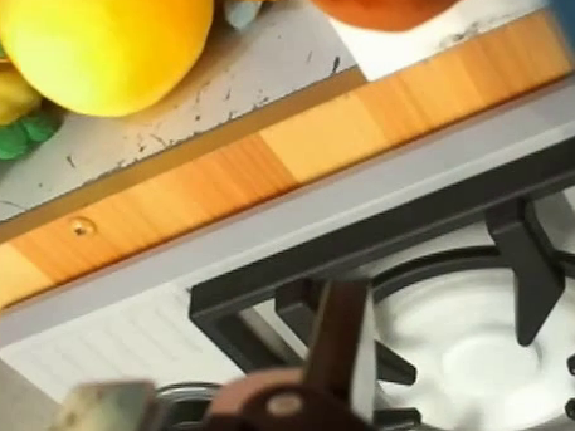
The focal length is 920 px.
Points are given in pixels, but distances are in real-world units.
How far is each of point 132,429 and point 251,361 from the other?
193 mm

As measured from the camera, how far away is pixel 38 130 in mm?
325

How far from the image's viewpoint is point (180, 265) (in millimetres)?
282

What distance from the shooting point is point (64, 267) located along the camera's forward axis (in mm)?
304

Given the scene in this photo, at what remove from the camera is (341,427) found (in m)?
0.108

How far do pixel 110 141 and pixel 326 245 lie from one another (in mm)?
81

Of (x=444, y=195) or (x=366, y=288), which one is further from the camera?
(x=444, y=195)

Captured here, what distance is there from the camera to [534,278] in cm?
24.8

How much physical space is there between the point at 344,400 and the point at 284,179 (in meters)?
0.151

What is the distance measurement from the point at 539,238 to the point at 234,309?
9.2 centimetres

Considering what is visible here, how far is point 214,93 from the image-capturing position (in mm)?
282

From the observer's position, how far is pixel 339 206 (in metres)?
0.256

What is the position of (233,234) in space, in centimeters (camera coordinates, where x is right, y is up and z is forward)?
(-1.5, -0.5, 27.3)

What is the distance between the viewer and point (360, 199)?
0.828 ft

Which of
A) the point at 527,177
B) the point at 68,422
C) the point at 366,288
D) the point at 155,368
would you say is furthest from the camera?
the point at 155,368

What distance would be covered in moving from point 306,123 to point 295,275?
0.144 ft

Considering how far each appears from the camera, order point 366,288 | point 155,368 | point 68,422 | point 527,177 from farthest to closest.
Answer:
point 155,368
point 527,177
point 366,288
point 68,422

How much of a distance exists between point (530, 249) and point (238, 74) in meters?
0.102

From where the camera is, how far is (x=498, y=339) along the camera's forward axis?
0.910 ft

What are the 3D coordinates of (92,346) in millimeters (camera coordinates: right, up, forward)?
(-59, -41, 309)

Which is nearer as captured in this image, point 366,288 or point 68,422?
point 68,422

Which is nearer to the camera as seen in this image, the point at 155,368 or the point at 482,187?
the point at 482,187

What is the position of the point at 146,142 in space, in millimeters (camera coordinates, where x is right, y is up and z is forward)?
(-40, 22, 288)
